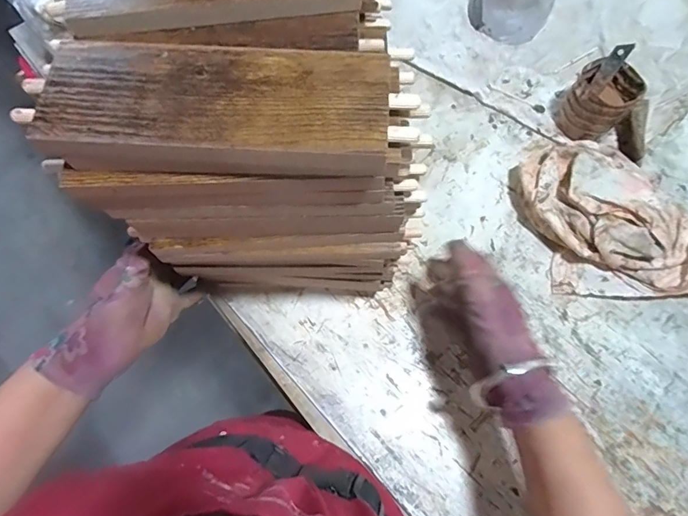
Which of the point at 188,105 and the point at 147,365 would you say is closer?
the point at 188,105

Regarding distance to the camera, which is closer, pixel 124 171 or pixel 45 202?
pixel 124 171

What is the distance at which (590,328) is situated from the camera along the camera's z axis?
0.473 metres

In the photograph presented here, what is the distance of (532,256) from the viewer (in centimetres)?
49.8

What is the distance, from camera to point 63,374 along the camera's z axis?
34.2cm

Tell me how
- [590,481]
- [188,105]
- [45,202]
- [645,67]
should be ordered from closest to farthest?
1. [188,105]
2. [590,481]
3. [645,67]
4. [45,202]

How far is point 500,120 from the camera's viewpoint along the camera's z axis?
21.92 inches

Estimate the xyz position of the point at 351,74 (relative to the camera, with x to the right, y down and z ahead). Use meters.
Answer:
(0.004, -0.098, 0.239)

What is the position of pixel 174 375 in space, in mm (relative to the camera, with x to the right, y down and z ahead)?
(-488, 338, 1292)

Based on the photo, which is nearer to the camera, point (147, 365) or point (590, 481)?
point (590, 481)

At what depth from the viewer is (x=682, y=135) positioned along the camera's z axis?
1.806ft

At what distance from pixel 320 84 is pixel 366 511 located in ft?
0.852

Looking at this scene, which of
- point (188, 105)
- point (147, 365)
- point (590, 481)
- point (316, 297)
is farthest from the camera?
point (147, 365)

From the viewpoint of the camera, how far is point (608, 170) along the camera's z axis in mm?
495

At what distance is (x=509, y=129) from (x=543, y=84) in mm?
81

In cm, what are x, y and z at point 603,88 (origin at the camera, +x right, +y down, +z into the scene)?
(29.9, -19.6, 51.6)

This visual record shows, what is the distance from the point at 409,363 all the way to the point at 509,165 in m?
0.266

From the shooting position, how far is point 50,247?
160.6cm

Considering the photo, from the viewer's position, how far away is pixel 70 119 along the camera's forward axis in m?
0.232

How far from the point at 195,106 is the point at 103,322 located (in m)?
0.208

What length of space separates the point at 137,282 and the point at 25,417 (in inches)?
4.80

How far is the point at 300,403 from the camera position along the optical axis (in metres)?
0.450

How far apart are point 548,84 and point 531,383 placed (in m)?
0.421
